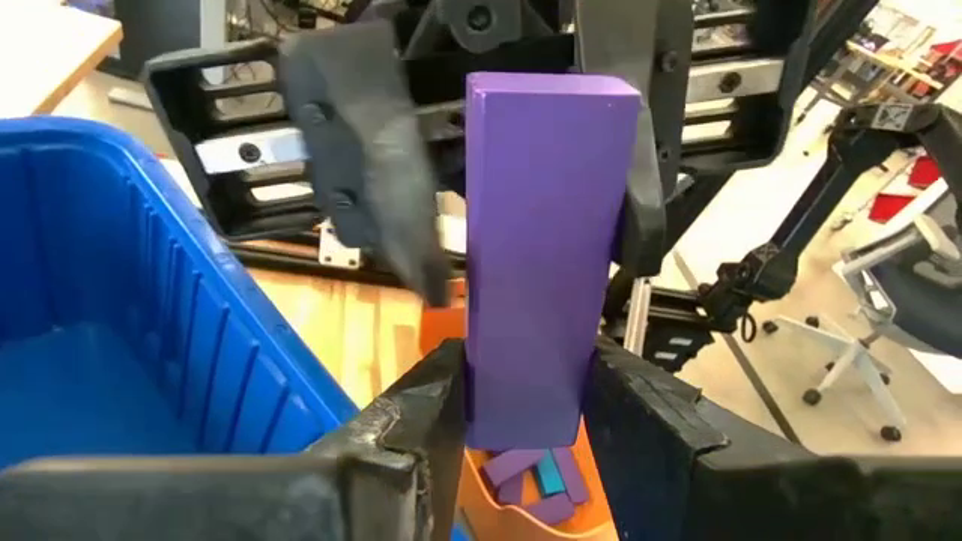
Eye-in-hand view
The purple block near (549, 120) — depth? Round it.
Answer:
About 8cm
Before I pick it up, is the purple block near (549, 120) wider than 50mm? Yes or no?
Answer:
No
